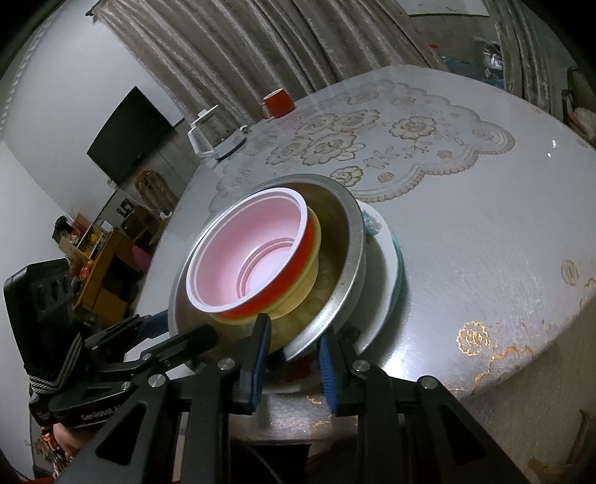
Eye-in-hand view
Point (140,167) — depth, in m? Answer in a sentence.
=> The camera sees point (140,167) at a depth of 1.870 m.
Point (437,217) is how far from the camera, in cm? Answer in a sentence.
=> Point (437,217) lies at roughly 19.3 cm from the camera.
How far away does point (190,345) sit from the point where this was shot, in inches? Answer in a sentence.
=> Relative to the camera, point (190,345) sits at a depth of 5.0 in.
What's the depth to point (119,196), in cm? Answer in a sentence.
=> The range from the camera to point (119,196) is 206.6 cm.
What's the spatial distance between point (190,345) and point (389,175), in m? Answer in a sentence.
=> Taking depth into account, point (190,345) and point (389,175) are 0.281 m apart.
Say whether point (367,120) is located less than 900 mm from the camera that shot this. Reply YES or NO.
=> YES
